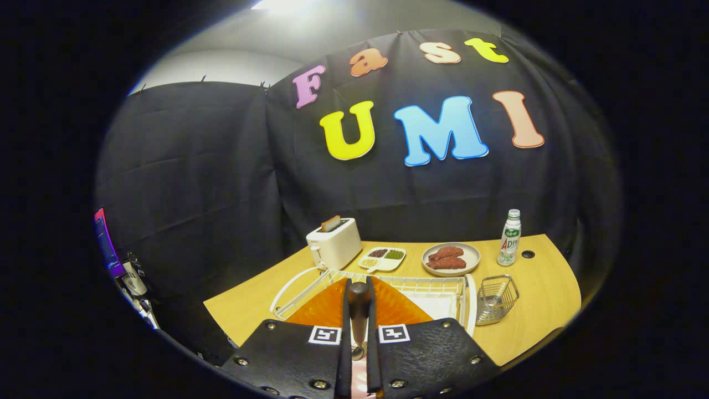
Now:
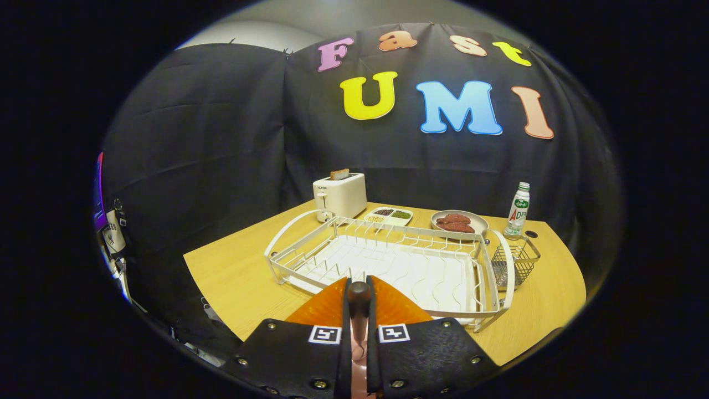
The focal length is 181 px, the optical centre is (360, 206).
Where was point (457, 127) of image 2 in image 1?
[441, 155]
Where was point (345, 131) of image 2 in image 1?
[332, 172]
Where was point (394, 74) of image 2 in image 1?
[370, 104]
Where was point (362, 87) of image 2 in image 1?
[341, 123]
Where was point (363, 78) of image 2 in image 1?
[341, 113]
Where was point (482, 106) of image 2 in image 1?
[464, 126]
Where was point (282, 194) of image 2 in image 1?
[285, 237]
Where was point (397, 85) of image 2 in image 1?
[375, 116]
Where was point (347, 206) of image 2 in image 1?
[340, 255]
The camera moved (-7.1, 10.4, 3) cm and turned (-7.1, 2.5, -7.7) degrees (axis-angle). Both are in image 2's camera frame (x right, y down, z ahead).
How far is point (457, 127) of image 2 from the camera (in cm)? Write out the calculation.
In image 1: (441, 155)
Lens distortion: too large to triangulate
Depth: about 61.0 cm
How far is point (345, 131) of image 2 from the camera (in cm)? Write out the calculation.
In image 1: (332, 172)
Lens distortion: too large to triangulate
Depth: about 83.8 cm
